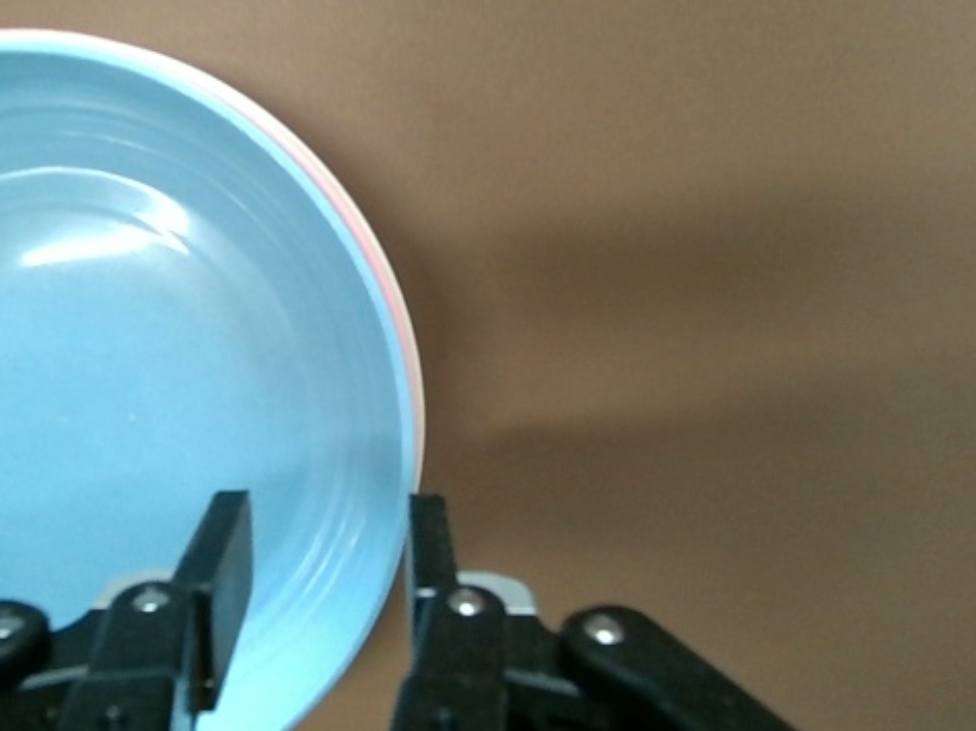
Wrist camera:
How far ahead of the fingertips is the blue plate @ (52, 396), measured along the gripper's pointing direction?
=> 72 millimeters from the fingertips.
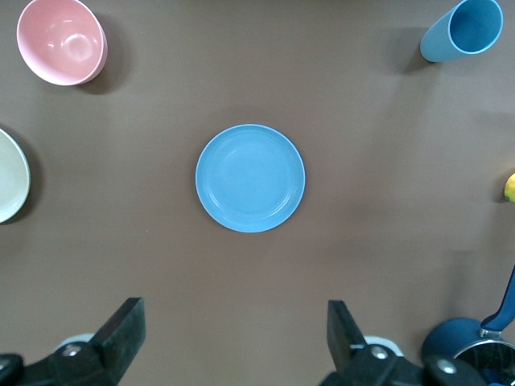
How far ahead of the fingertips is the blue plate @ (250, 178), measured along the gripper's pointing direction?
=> 429 millimeters from the fingertips.
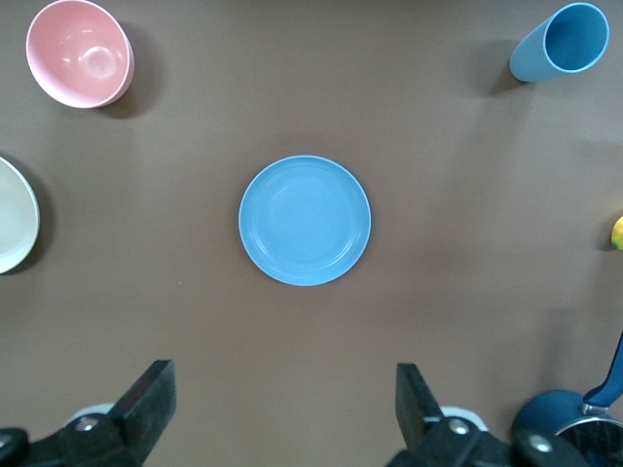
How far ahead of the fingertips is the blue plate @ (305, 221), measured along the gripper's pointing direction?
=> 430 millimeters from the fingertips.
